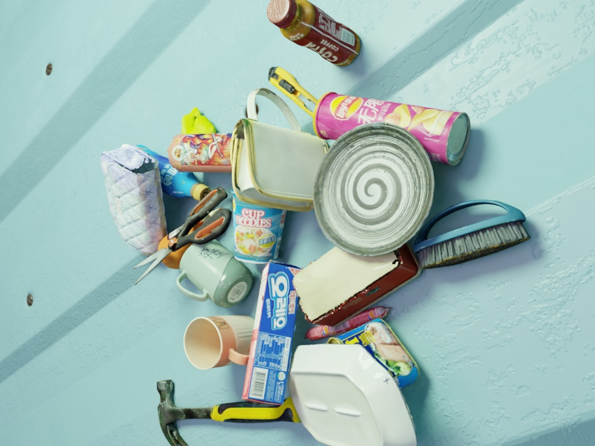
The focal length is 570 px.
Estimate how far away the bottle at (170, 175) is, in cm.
107.6
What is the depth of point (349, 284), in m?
0.76
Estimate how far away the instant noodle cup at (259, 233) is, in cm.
91.5
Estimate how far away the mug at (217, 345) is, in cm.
92.0
